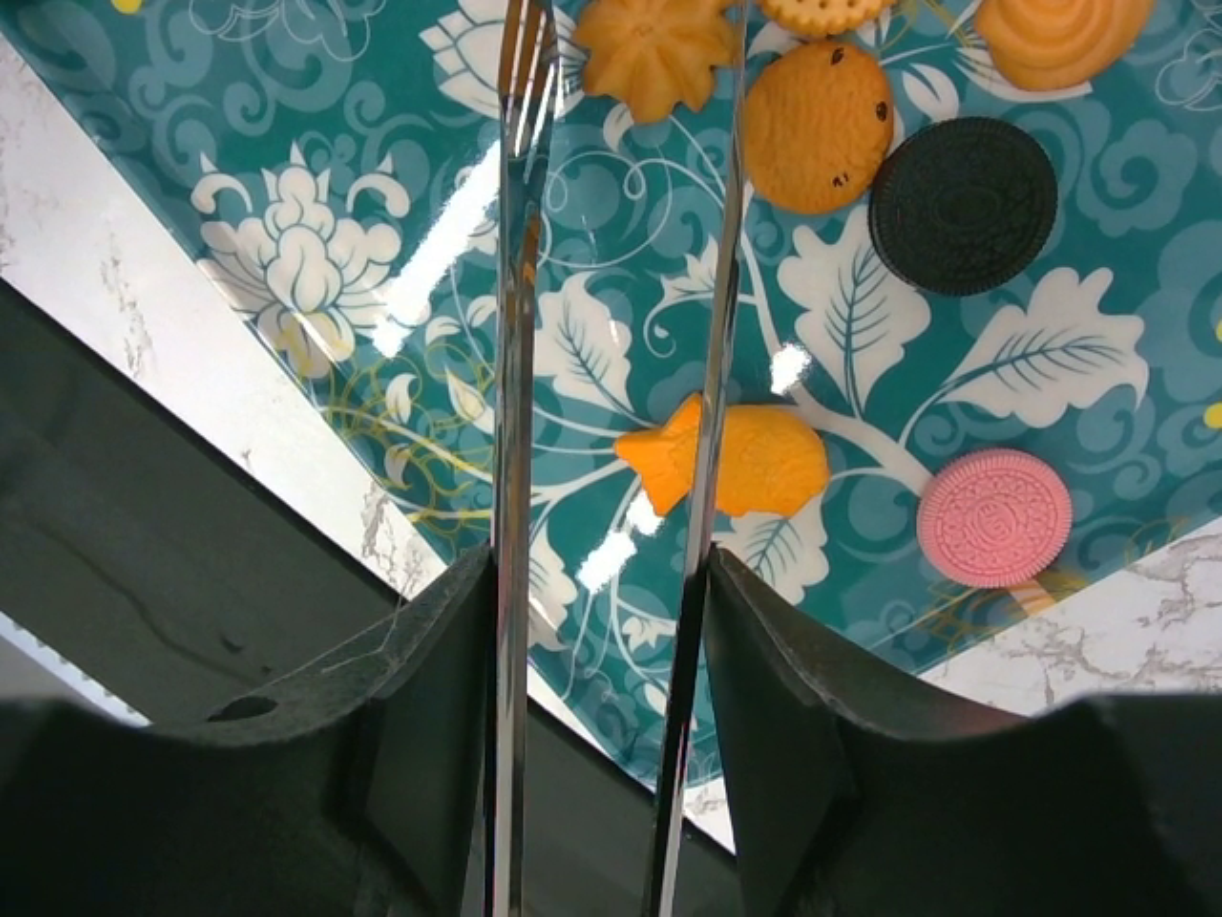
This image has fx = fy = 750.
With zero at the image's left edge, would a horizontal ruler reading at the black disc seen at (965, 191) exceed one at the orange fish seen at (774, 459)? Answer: Yes
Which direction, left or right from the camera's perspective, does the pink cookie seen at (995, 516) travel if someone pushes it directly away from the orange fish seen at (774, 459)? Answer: Right
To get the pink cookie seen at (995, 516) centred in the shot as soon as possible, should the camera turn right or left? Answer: Right
